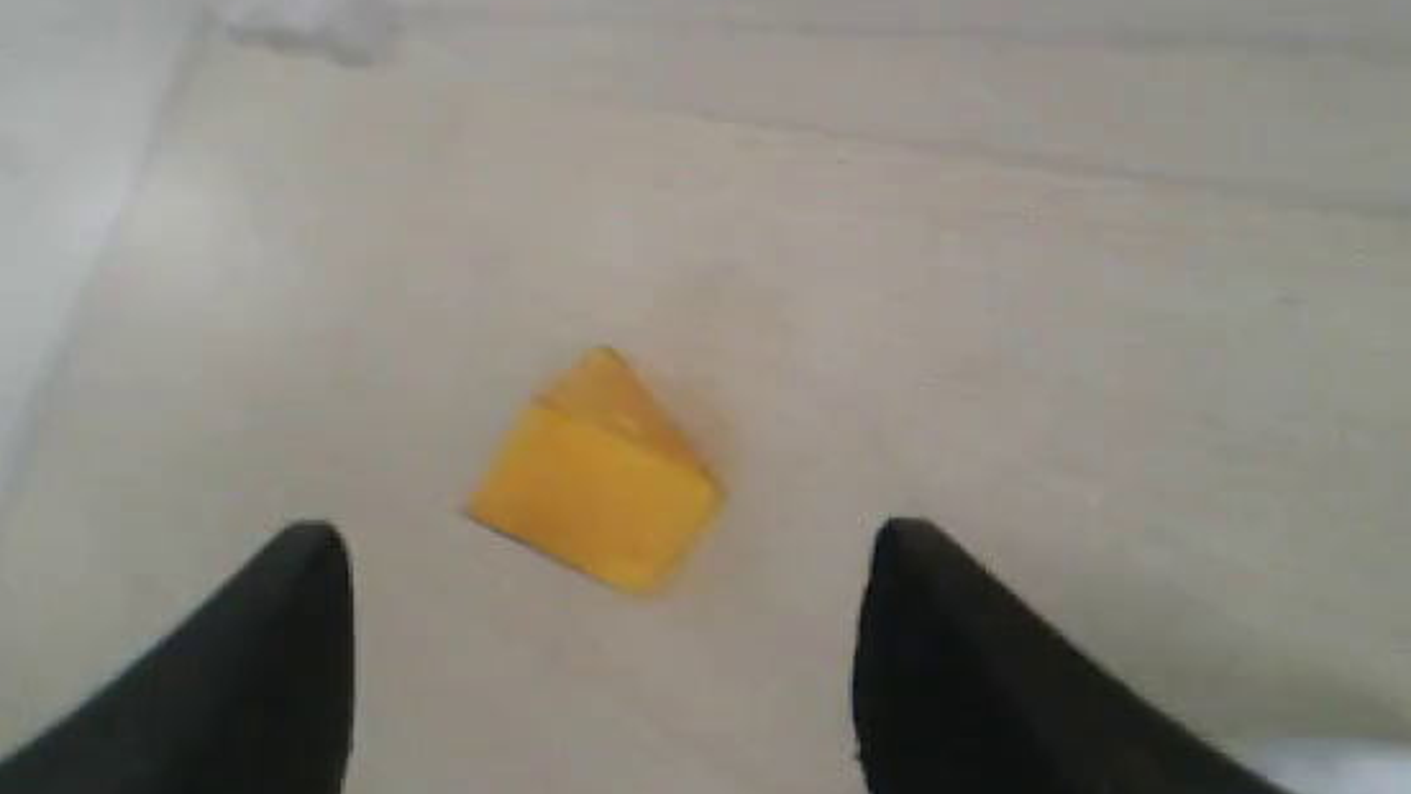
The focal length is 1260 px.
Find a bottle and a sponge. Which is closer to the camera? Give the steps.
Bottle: at (1361, 777), depth ≈ 16.9 cm
Sponge: at (595, 477), depth ≈ 28.0 cm
Comparison: 16.9 < 28.0
Closer: bottle
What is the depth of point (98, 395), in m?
0.784
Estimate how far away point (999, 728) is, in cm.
8.3
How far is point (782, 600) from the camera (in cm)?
26.4
